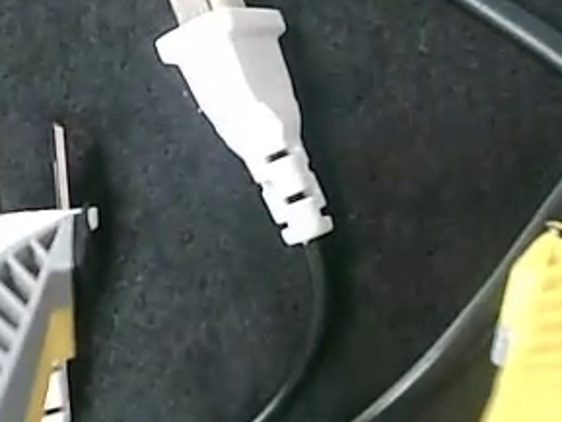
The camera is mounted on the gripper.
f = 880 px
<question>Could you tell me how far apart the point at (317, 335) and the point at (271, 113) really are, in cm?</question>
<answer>Roughly 3.6 centimeters.</answer>
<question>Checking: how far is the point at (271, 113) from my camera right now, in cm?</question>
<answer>Roughly 14.1 centimeters.</answer>
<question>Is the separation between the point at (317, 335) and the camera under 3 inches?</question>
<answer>No.</answer>
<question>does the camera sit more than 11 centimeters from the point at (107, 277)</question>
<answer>Yes.</answer>
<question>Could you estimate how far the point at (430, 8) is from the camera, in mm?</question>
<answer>Roughly 150 millimeters.</answer>
